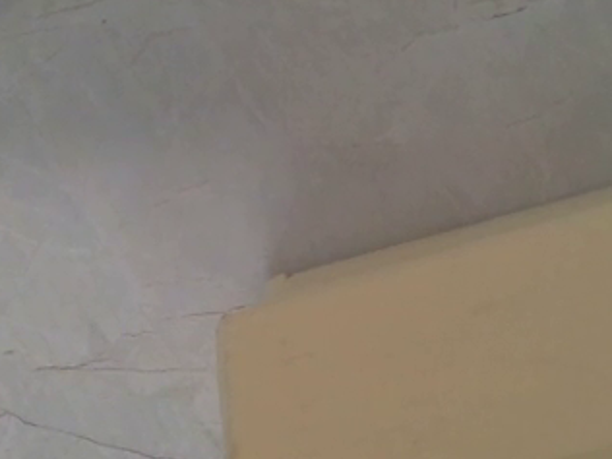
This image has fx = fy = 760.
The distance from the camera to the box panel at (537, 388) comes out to 96 mm.
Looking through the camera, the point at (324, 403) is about 98 mm away.
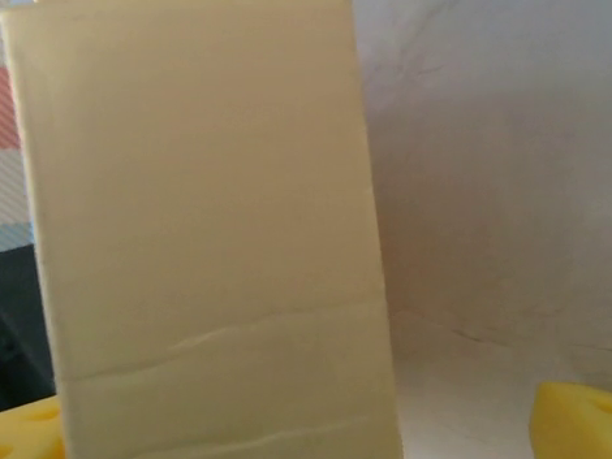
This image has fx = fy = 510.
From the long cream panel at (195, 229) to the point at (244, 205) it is 6 mm.
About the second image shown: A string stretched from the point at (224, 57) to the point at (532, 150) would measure 71 mm.
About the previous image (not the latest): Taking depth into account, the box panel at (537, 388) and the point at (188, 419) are 130 mm apart.
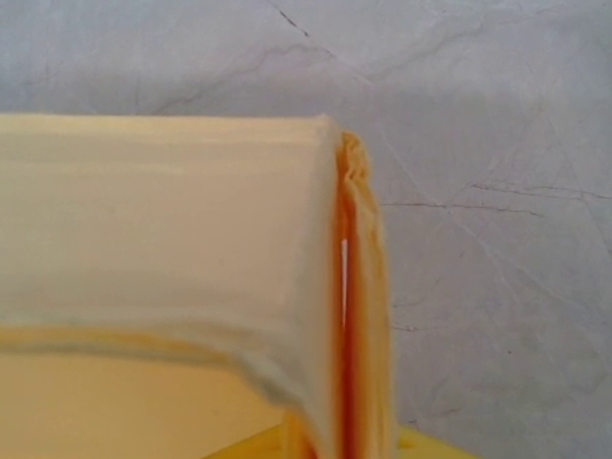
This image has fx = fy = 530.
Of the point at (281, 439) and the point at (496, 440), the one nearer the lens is the point at (281, 439).
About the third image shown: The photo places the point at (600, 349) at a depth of 125 mm.
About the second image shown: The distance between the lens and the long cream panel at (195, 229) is 63 mm.
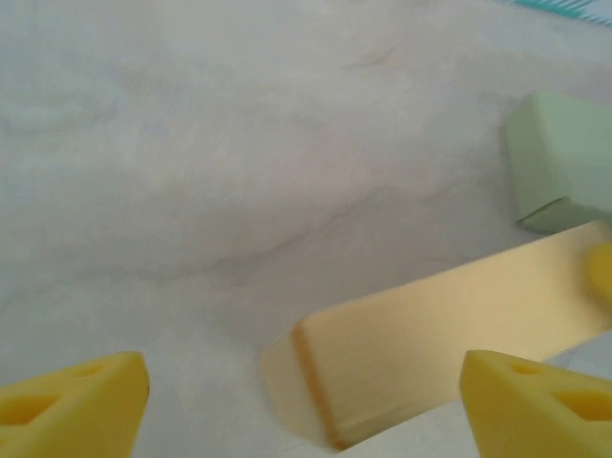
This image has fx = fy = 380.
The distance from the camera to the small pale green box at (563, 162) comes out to 266 mm.
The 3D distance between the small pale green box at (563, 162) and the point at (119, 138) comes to 309 mm.
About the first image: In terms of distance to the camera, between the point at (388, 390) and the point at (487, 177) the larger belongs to the point at (487, 177).
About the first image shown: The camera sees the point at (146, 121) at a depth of 202 mm.
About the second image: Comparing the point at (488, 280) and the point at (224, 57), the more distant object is the point at (488, 280).
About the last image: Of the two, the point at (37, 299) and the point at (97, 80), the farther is the point at (97, 80).
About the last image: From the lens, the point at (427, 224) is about 271 mm away.
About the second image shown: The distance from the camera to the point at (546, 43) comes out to 99 mm.
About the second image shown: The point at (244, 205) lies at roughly 64 mm from the camera.
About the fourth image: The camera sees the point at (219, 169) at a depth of 254 mm.
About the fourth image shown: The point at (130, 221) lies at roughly 226 mm from the camera.
